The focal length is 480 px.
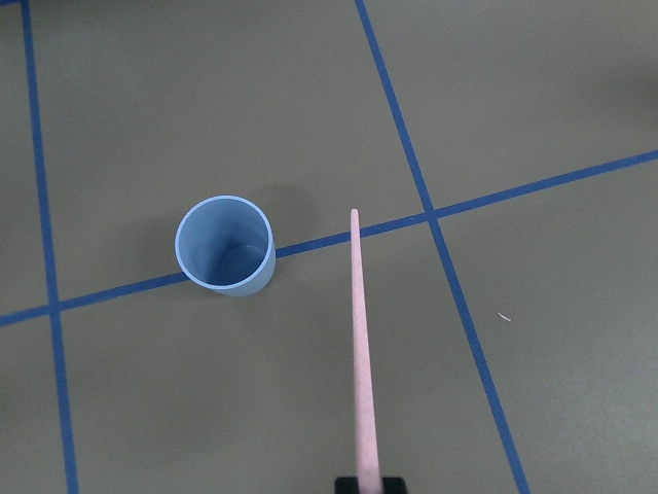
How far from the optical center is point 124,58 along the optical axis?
0.552 metres

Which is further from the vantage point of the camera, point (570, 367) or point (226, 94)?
point (226, 94)

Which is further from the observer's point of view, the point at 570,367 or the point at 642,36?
the point at 642,36

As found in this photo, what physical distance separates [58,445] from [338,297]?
0.974 ft

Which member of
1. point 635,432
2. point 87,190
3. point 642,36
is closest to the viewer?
point 635,432

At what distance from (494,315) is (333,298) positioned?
159 millimetres

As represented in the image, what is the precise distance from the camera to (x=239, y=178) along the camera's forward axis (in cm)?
51.2

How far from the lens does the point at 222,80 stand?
1.782 ft

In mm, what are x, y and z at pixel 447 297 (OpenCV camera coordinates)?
(117, 52, 475)

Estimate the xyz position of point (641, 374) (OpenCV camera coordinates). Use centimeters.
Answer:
(29.7, 12.3, 45.2)

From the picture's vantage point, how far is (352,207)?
50.1 centimetres

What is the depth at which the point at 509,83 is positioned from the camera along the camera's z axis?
53.7 centimetres

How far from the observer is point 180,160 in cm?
51.8

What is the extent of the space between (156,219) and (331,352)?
22.9cm

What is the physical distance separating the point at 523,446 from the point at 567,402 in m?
0.058

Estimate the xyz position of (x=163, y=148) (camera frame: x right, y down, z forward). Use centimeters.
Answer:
(-18.2, -10.6, 52.2)

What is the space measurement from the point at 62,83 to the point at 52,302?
0.830ft

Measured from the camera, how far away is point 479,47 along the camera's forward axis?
21.67 inches

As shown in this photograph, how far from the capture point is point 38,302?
0.479 meters

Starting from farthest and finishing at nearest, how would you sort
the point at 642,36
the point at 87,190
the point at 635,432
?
the point at 642,36 > the point at 87,190 > the point at 635,432

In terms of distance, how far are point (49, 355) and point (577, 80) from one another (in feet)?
2.072

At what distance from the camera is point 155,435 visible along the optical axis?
0.444 m
